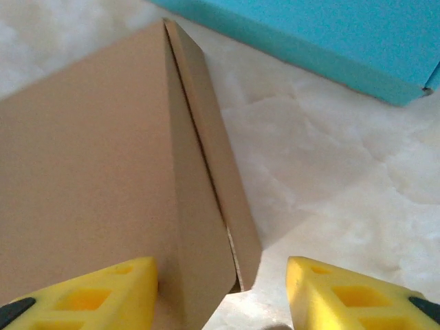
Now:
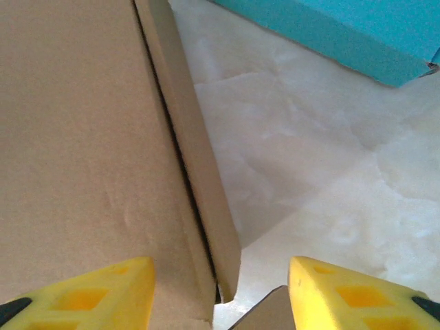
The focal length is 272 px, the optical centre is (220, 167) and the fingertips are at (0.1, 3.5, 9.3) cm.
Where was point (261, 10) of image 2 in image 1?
[278, 46]
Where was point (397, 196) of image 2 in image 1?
[407, 202]
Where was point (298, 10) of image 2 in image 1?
[308, 48]
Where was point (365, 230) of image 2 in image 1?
[378, 233]
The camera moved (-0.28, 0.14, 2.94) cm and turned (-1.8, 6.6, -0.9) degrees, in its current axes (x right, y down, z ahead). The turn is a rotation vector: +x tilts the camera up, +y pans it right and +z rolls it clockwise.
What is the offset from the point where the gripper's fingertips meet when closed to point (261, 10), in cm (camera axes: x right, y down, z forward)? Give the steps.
Same point in image 1: (278, 46)
Lens distortion: small
With the camera's turn undone = (278, 46) rotated by (1.8, -6.6, 0.9) degrees = (248, 39)
Parallax in y = 39 - 10 = 29 px
Pixels from centre = 39 - 167 = -128 px
Depth = (focal length * move down - pixels from centre * move ahead) / parallax = (272 * 0.14 - (-128) * 2.94) / 29 = (38.08 - (-376.32)) / 29 = 414.4 / 29 = 14.3 cm
Right of the camera ≈ 2.2 cm
Down from the camera ≈ -8.4 cm
Offset = (right, down, depth) - fingertips = (2.2, -8.4, 14.3) - (0.1, 3.5, 9.3) = (2.1, -11.9, 5.0) cm
Between the fingers? no
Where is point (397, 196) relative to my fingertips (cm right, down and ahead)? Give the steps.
Same point in image 1: (407, 202)
Lens distortion: small
With the camera's turn undone = (407, 202) rotated by (1.8, -6.6, 0.9) degrees = (363, 194)
Parallax in x = 363 - 397 = -34 px
Pixels from centre = 363 - 220 = 143 px
Depth = (focal length * move right - pixels from centre * move ahead) / parallax = (272 * (-0.28) - 143 * 2.94) / (-34) = (-76.16 - 420.42) / (-34) = -496.58 / (-34) = 14.6 cm
Right of the camera = (x - centre x) * depth / focal length = (397 - 220) * 14.6 / 272 = 9.5 cm
Down from the camera = (y - centre y) * depth / focal length = (196 - 167) * 14.6 / 272 = 1.6 cm
Offset = (right, down, depth) - fingertips = (9.5, 1.6, 14.6) - (0.1, 3.5, 9.3) = (9.4, -1.9, 5.3) cm
Between the fingers? no
